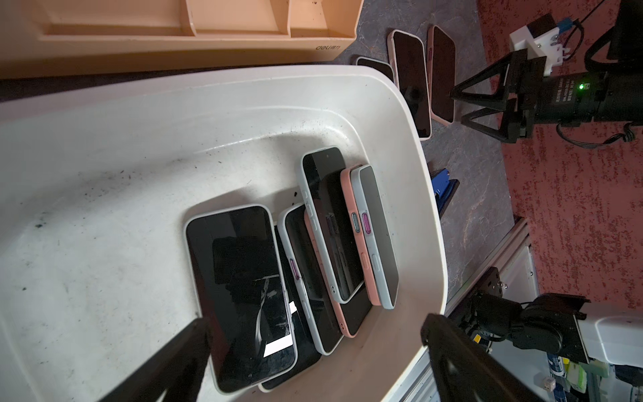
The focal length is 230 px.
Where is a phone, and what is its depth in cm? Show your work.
Pixel: (231, 243)
Opposite edges: (224, 209), (259, 382)
Apparent size = sqrt((259 - 224)^2 + (382 - 209)^2) = 177 px
Real size ≈ 15.2 cm
Depth = focal length * real size / apparent size = 230 * 15.2 / 177 = 19.8 cm
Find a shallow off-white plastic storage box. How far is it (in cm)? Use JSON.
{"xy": [124, 158], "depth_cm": 16.7}
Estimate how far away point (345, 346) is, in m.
0.258
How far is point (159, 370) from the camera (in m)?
0.066
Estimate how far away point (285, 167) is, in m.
0.245
